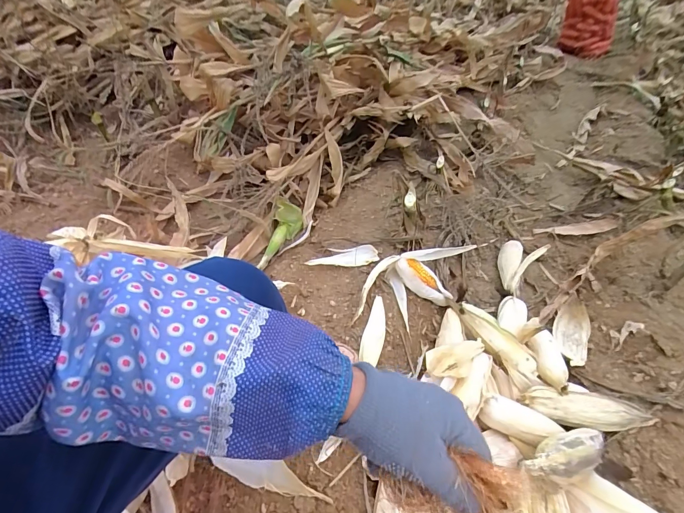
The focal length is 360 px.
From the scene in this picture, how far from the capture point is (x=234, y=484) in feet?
1.878

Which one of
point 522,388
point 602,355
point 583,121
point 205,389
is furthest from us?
point 583,121

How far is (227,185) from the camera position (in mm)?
1276

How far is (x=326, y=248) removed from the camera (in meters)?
1.012

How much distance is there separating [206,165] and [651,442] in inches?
53.76

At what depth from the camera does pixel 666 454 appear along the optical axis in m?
0.642

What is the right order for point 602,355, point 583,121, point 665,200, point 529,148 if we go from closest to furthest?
1. point 602,355
2. point 665,200
3. point 529,148
4. point 583,121

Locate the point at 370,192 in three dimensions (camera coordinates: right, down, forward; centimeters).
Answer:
(9.5, -21.4, 120.9)

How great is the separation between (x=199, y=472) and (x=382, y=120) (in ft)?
4.000

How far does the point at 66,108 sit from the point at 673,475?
83.93 inches

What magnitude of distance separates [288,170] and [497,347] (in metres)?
0.814

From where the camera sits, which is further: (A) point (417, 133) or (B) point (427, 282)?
(A) point (417, 133)

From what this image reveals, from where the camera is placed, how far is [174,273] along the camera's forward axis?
27.3cm

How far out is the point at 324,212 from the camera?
122.0 centimetres

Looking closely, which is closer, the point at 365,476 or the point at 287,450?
the point at 287,450

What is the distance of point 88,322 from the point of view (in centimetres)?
22.8

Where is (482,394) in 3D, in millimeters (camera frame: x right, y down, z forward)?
(261, 255, 672)

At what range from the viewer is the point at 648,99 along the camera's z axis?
70.60 inches

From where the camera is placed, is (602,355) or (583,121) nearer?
(602,355)

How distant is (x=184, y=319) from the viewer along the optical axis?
0.244 m

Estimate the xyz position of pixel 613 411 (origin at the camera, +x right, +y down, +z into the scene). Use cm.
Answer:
(50.2, 28.7, 66.8)

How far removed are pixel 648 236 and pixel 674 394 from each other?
1.752 feet

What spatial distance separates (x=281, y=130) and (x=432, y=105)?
0.559 metres
